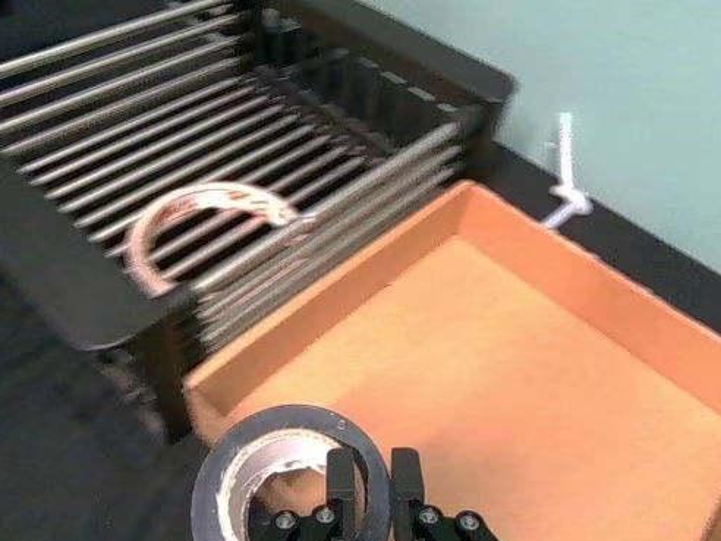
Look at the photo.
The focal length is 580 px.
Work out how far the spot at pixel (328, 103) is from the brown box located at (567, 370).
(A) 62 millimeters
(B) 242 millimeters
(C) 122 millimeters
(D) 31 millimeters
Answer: B
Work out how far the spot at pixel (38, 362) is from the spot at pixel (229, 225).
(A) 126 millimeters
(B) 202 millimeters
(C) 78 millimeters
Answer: A
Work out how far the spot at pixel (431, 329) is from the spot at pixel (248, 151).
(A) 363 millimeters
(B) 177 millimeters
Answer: B
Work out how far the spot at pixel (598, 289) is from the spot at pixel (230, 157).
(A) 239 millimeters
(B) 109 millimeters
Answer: A
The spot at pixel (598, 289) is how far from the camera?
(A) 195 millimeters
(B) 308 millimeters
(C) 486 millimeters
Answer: B
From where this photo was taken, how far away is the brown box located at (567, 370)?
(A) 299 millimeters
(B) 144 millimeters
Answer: A
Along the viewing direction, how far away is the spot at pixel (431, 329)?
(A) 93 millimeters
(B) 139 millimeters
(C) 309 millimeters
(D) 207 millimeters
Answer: C
